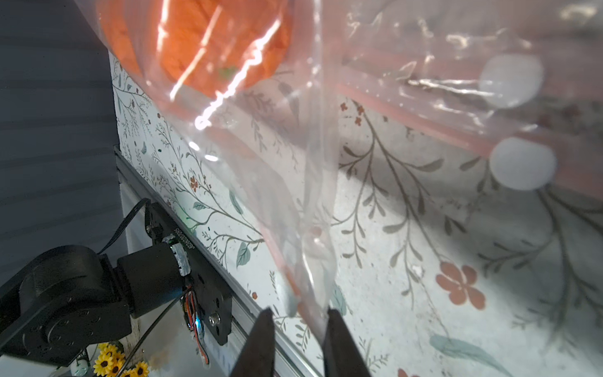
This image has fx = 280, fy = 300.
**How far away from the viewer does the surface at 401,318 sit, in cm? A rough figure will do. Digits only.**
14

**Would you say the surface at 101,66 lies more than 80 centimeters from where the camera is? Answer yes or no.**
no

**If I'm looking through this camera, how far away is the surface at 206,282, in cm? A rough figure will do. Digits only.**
29

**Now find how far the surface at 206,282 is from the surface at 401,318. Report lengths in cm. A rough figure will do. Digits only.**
21

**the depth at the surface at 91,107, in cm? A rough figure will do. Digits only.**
47

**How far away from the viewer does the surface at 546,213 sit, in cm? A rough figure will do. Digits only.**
9

